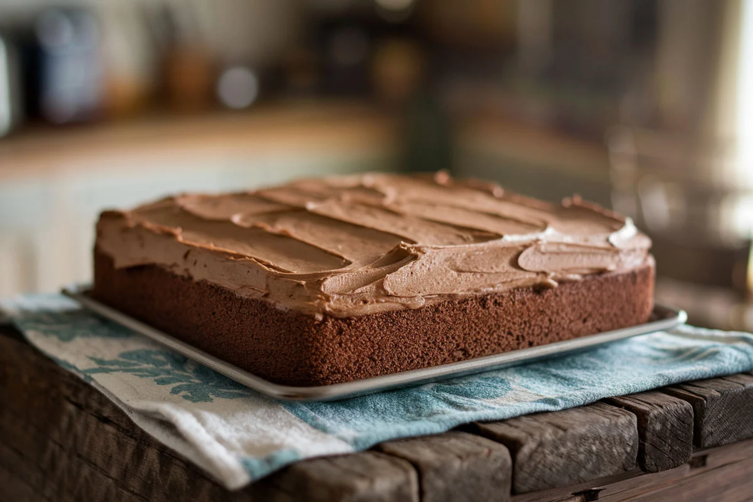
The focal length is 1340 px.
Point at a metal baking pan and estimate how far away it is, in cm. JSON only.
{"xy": [383, 381], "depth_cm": 75.3}
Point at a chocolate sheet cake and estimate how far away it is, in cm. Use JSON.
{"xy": [371, 275], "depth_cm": 78.3}
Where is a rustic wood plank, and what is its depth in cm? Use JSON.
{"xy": [565, 445], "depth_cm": 73.3}
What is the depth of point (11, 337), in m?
0.927
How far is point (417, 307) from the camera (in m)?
0.793
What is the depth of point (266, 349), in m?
0.785
